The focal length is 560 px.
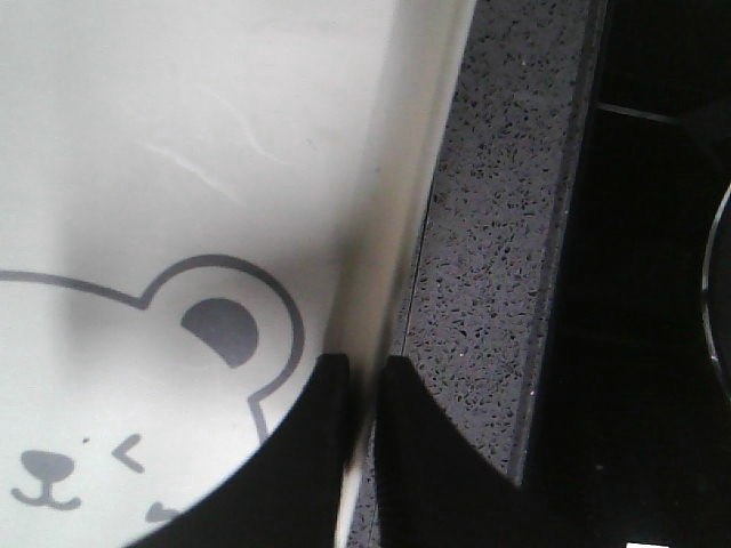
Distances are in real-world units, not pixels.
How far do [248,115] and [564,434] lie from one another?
0.188m

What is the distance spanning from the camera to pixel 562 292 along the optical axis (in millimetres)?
242

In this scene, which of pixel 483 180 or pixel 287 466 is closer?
pixel 287 466

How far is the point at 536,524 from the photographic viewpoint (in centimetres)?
6.3

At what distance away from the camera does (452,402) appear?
0.242 m

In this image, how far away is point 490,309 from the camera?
243 millimetres

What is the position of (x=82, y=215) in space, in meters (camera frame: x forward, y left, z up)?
(0.125, 0.063, 0.008)

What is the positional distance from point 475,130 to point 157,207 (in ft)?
0.504

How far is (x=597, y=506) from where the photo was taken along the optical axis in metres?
0.241

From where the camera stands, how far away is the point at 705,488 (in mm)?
245

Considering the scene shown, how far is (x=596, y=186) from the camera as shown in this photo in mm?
243

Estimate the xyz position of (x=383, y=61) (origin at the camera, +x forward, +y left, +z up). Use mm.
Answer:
(140, -4, 47)

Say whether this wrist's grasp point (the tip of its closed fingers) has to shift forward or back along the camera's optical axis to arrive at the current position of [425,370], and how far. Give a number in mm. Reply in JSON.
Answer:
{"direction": "forward", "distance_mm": 120}

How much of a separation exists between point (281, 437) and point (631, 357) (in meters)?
0.202

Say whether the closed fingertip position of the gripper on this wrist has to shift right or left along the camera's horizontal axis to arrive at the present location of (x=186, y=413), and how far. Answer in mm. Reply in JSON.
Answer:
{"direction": "left", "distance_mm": 42}

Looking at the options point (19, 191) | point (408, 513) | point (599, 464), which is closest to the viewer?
point (408, 513)

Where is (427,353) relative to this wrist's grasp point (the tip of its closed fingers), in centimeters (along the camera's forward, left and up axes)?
(12.0, -2.5, -1.2)

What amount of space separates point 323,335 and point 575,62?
0.182 metres

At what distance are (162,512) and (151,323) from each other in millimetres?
47

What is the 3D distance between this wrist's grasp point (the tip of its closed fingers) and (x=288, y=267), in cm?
3.4

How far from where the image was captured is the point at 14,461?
13.2cm

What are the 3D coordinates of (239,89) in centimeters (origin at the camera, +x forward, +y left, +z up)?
(13.6, 3.1, 3.9)

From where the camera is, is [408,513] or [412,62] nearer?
[408,513]

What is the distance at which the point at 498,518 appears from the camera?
0.064 meters

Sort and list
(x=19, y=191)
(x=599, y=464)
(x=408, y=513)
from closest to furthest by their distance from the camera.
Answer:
(x=408, y=513) → (x=19, y=191) → (x=599, y=464)

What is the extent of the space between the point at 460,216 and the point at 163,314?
0.479ft

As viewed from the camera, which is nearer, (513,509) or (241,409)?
(513,509)
